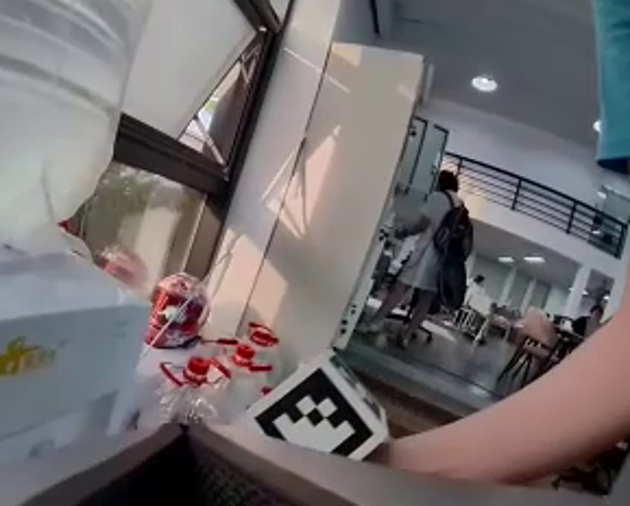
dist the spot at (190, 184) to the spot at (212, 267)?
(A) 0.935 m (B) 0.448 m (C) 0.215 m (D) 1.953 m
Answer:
B
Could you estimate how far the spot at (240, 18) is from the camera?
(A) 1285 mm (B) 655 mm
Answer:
A
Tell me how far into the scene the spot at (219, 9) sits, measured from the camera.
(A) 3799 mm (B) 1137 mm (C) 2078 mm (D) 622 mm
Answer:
B
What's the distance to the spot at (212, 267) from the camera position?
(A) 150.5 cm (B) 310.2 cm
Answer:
A
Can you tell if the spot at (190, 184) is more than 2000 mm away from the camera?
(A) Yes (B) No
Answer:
B
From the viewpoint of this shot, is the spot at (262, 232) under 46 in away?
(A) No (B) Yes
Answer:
A
